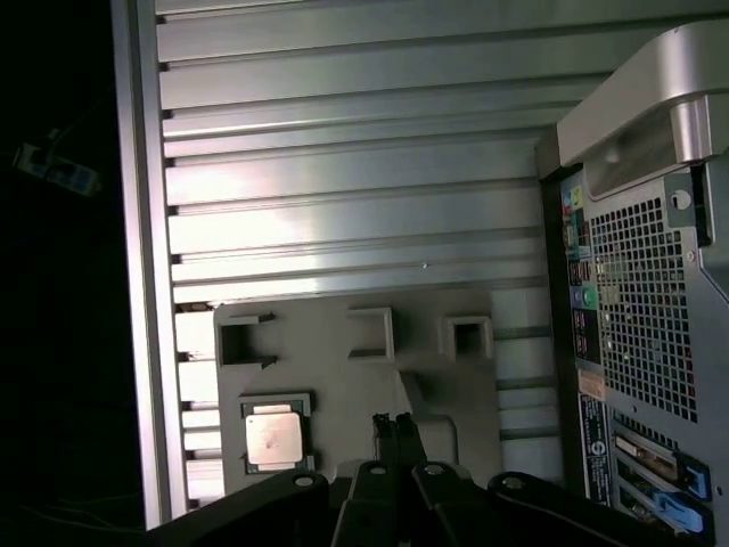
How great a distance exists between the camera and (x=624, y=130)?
0.229m

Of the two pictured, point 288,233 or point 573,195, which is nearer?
point 573,195

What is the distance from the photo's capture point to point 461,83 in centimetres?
35.7

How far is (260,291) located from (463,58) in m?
0.246

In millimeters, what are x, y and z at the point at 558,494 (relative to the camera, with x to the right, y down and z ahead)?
(44, 47, 100)

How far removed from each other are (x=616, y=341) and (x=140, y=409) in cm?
35.5

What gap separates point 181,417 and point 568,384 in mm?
305

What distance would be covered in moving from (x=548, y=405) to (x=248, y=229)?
275mm

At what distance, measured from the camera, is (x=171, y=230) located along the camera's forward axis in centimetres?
36.7

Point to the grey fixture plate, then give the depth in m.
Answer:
(343, 331), 0.353 m

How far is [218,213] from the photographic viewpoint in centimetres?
36.6

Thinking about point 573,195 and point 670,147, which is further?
point 573,195

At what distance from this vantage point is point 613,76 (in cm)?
22.9

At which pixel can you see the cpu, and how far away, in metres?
(275, 438), 0.341 metres

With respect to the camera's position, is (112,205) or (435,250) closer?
(435,250)

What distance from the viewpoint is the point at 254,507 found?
94mm

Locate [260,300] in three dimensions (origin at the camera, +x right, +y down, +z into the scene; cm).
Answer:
(-8.2, 1.5, 36.5)

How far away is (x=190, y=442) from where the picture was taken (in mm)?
364

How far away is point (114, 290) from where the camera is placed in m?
1.182
